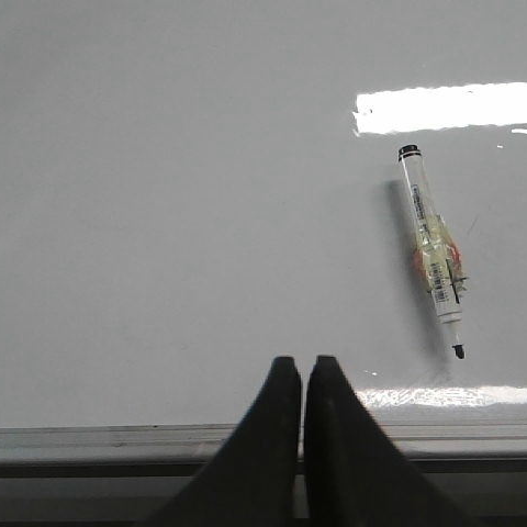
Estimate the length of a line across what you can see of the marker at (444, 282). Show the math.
Real size ≈ 13.6 cm
Edges: (413, 145), (462, 358)
Apparent size = √((462 − 413)² + (358 − 145)²) = 219 px
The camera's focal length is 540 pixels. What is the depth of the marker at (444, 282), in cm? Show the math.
Depth = focal length × real size ÷ apparent size = 540 × 13.6 ÷ 219 = 33.5 cm
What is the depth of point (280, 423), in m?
0.085
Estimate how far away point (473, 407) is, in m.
0.323
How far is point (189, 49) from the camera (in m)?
0.416
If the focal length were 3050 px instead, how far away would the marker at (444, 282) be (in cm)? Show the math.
Depth = focal length × real size ÷ apparent size = 3050 × 13.6 ÷ 219 = 189.4 cm
